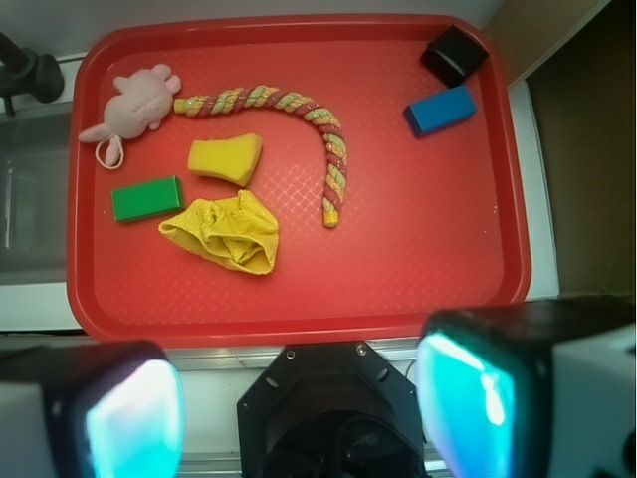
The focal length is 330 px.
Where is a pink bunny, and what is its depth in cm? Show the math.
Pixel: (136, 101)
Endpoints: (108, 143), (163, 63)
Span in the image = sqrt((163 - 108)^2 + (143 - 63)^2) = 97 px
Actual span ≈ 8.6 cm
Depth = focal length * actual span / span in the image = 330 * 8.6 / 97 = 29.3 cm
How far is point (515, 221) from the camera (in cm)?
28.9
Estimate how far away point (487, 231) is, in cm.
29.9
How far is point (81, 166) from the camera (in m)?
0.28
